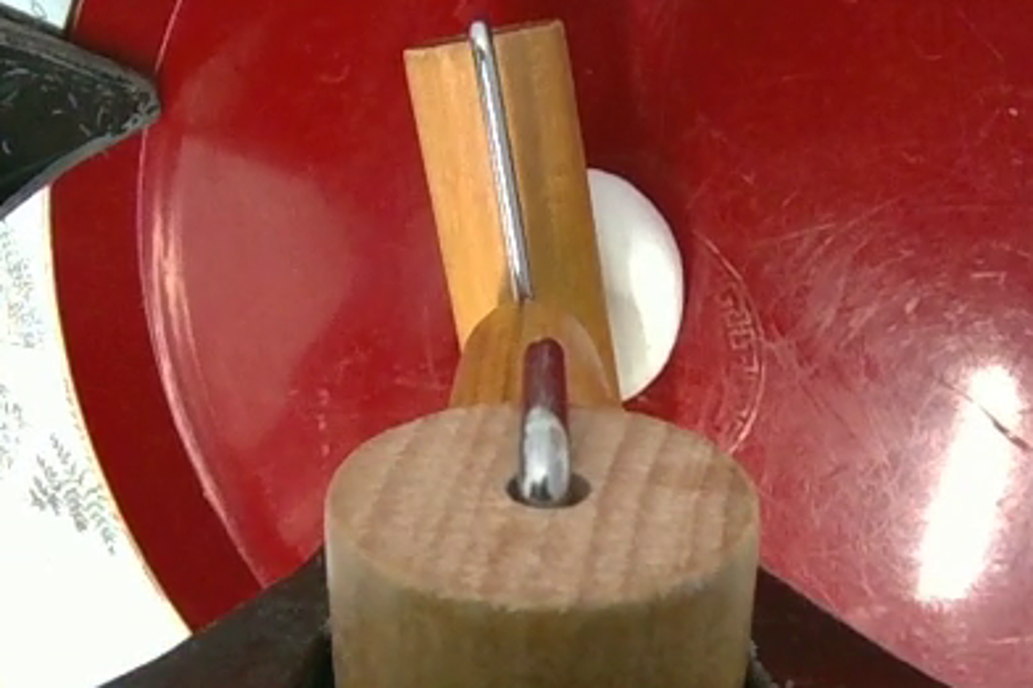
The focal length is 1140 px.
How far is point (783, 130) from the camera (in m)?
0.236
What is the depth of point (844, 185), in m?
0.235
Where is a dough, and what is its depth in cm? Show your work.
Position in the image: (644, 280)
Edge pixels: (628, 182), (658, 373)
Apparent size = √((658 − 628)² + (373 − 182)²) = 193 px
Real size ≈ 4.1 cm
Depth = focal length × real size / apparent size = 1140 × 4.1 / 193 = 24.2 cm
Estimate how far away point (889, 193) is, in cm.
23.2
